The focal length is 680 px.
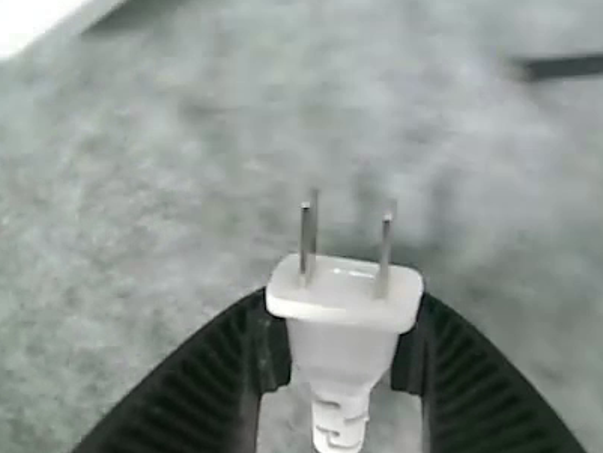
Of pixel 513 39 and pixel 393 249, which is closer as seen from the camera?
pixel 513 39

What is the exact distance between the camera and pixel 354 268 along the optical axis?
0.370ft

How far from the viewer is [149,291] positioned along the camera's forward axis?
136 mm

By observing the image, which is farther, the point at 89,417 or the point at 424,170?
the point at 89,417

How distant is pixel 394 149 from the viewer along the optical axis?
0.115 m

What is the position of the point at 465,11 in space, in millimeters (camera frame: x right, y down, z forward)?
(25, -33, 102)

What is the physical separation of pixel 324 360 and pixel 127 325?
0.147 feet

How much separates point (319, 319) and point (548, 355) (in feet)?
0.175

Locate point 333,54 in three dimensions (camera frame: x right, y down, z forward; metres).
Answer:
(0.005, -0.028, 0.109)

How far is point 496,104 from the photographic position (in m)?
0.109

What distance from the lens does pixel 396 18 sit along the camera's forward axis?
0.104 metres

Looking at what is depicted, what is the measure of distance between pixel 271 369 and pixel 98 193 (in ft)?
0.147

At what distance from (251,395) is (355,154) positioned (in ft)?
0.141

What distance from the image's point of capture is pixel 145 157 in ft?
0.400

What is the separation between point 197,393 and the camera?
10.0 centimetres

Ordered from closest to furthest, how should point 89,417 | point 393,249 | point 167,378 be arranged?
1. point 167,378
2. point 393,249
3. point 89,417

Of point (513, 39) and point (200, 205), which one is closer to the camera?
point (513, 39)

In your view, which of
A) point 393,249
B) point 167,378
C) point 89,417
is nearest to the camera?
point 167,378

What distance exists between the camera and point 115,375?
0.483 ft

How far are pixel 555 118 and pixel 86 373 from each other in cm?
10.6

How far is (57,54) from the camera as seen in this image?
115mm

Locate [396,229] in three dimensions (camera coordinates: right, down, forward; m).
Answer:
(0.017, 0.001, 0.123)
